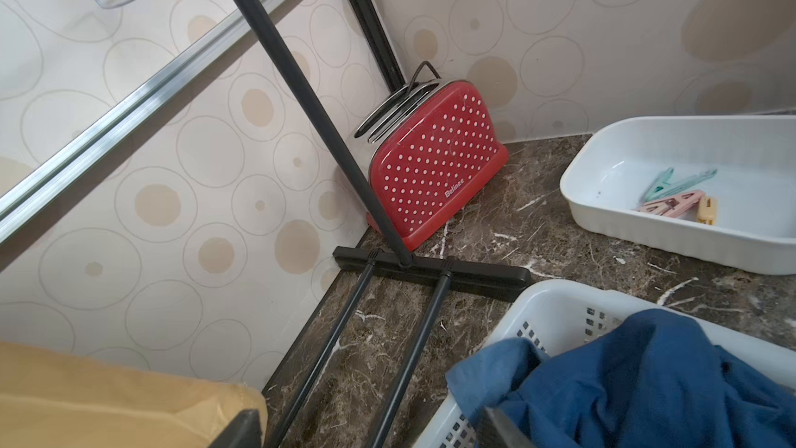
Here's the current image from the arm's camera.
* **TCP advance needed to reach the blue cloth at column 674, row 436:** 0.054 metres.
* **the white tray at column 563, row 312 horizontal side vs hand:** Right.
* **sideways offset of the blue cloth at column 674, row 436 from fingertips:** 0.180 metres right.
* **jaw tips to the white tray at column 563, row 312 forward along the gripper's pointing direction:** 0.185 metres.
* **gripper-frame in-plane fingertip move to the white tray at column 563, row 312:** 0.191 metres right and 0.105 metres down.
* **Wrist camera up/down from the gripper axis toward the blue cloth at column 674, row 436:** Down.
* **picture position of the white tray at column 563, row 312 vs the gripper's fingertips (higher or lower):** Higher.
